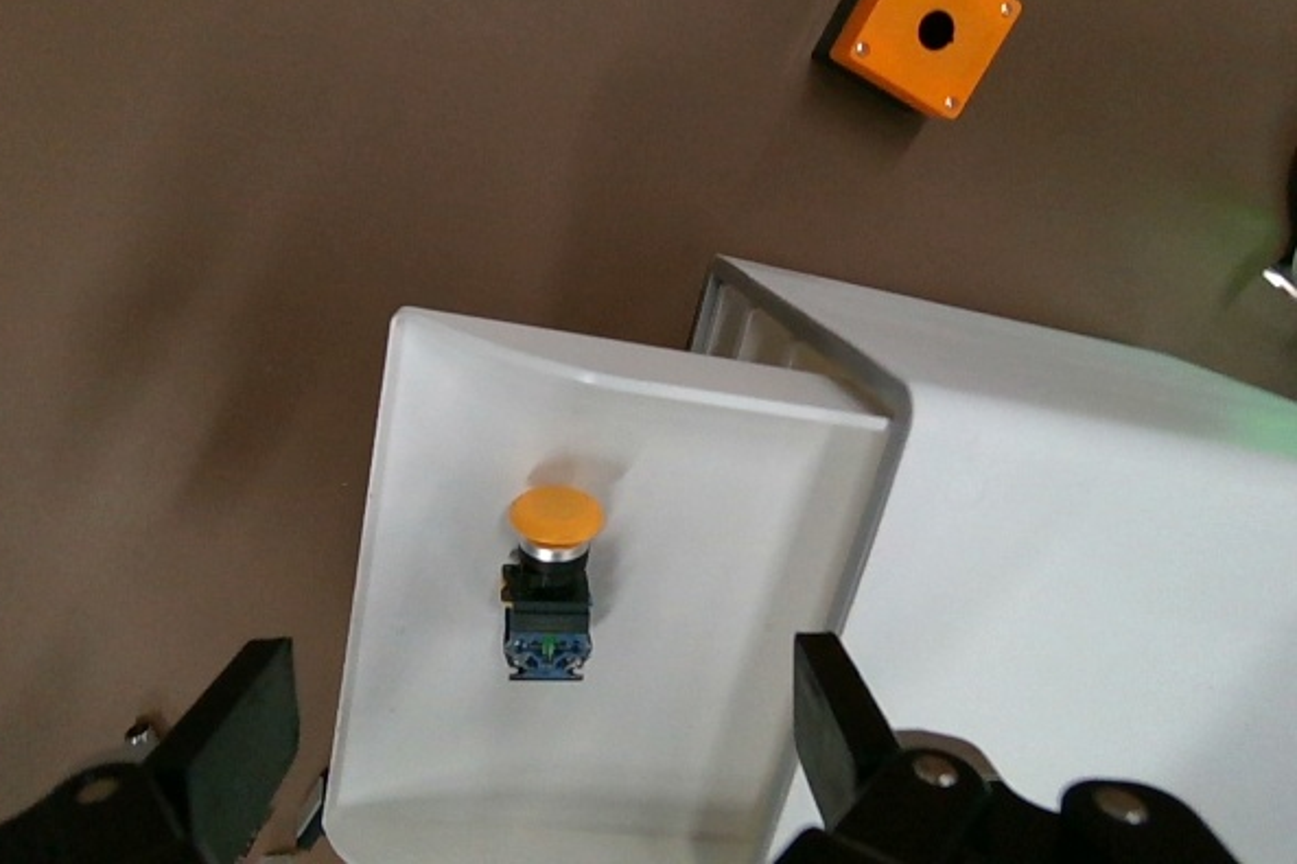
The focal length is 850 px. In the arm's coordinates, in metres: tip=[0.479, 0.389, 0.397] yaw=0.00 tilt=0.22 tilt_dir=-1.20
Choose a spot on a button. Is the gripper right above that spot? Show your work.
Button: at (550, 582)
Where the gripper would land: (526, 237)
Offset right in the picture: about 0.003 m
Offset up in the picture: about -0.097 m
Picture right, in the arm's axes = (cos(yaw), sin(yaw)) = (cos(0.00), sin(0.00)) = (1.000, 0.000)
Picture up, in the arm's axes = (-sin(yaw), cos(yaw)) = (0.000, 1.000)
Move = offset right * picture right + offset up * picture up = 0.003 * (1.000, 0.000) + (-0.097) * (0.000, 1.000) = (0.003, -0.097) m
Target = tip + move = (0.479, 0.389) + (0.003, -0.097) = (0.482, 0.292) m
Distance to move = sqrt(0.003^2 + (-0.097)^2) = 0.097 m
Lined up (within 0.02 m)? 0.097 >= 0.02, so no
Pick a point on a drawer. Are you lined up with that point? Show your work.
Drawer: at (390, 536)
Where the gripper would land: (526, 237)
Offset right in the picture: about -0.062 m
Offset up in the picture: about -0.080 m
Picture right, in the arm's axes = (cos(yaw), sin(yaw)) = (cos(0.00), sin(0.00)) = (1.000, 0.000)
Picture up, in the arm's axes = (-sin(yaw), cos(yaw)) = (0.000, 1.000)
Move = offset right * picture right + offset up * picture up = -0.062 * (1.000, 0.000) + (-0.080) * (0.000, 1.000) = (-0.062, -0.080) m
Target = tip + move = (0.479, 0.389) + (-0.062, -0.080) = (0.417, 0.309) m
Distance to move = sqrt((-0.062)^2 + (-0.080)^2) = 0.101 m
Lined up (within 0.02 m)? 0.101 >= 0.02, so no
